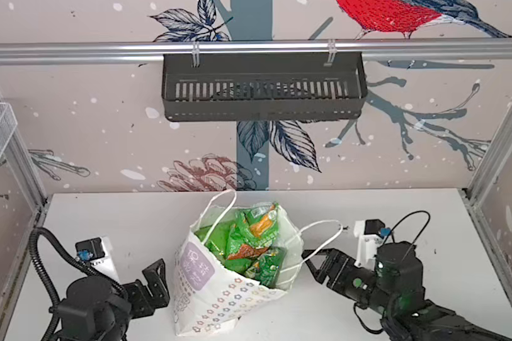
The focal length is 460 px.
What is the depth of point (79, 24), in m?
0.917
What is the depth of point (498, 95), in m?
1.053
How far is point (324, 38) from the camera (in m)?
0.943
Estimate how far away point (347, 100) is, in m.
0.942
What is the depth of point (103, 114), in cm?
107.9
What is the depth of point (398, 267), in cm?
67.1
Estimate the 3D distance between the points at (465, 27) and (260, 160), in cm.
53.1
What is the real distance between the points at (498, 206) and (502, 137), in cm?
18.1
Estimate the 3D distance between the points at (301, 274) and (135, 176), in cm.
59.0
